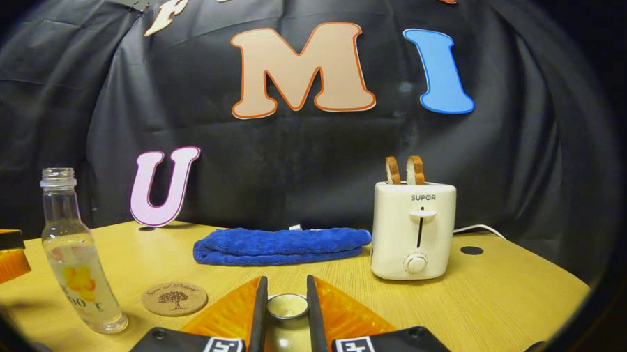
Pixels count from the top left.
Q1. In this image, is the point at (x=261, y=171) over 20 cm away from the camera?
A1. yes

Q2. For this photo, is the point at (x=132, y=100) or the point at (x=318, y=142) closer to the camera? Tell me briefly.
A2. Should be the point at (x=318, y=142).

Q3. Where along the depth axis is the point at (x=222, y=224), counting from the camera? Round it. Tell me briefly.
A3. Depth: 66 cm.

